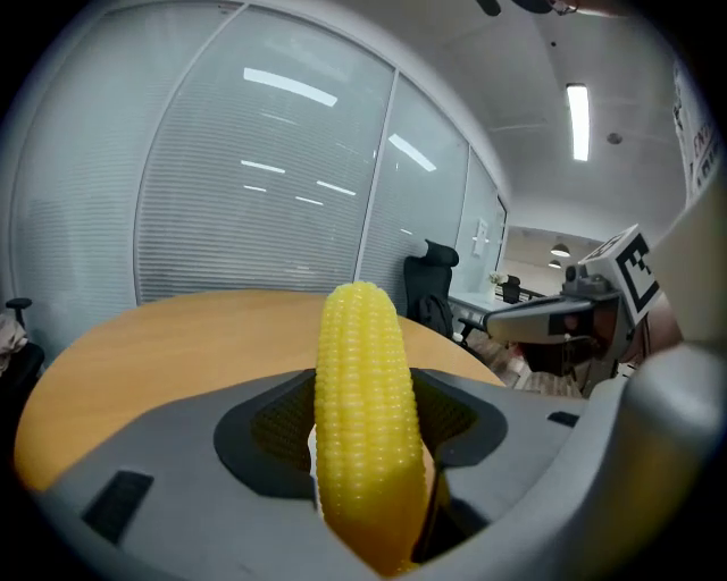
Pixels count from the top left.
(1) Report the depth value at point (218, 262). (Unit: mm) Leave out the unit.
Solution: 566
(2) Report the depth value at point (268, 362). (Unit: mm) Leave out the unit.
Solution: 279
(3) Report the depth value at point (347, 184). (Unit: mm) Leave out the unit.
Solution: 781
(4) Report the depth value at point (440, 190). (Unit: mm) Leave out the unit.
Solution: 1184
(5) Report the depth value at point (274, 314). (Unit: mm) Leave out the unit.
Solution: 485
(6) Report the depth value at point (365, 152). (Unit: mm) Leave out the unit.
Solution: 776
